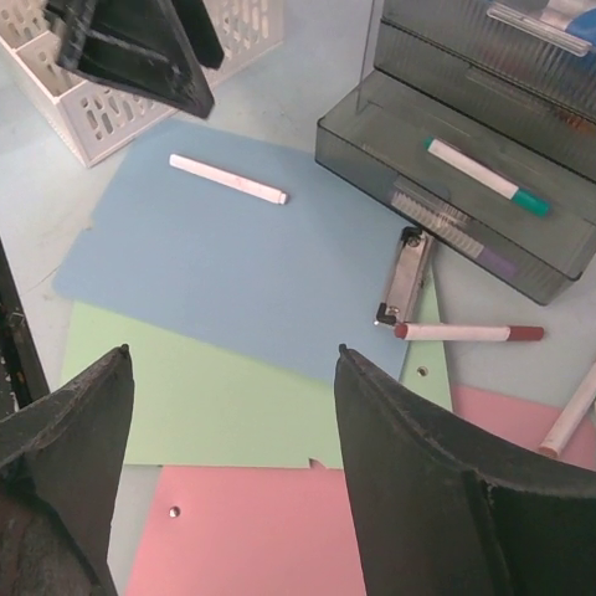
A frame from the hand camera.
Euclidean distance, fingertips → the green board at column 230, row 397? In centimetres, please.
27.8 cm
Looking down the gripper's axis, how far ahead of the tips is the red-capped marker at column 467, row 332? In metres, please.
0.158 m
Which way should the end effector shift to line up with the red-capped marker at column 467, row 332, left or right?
right
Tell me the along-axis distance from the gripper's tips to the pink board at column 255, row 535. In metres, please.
0.026 m
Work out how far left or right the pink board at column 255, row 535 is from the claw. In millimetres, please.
13 mm to the right
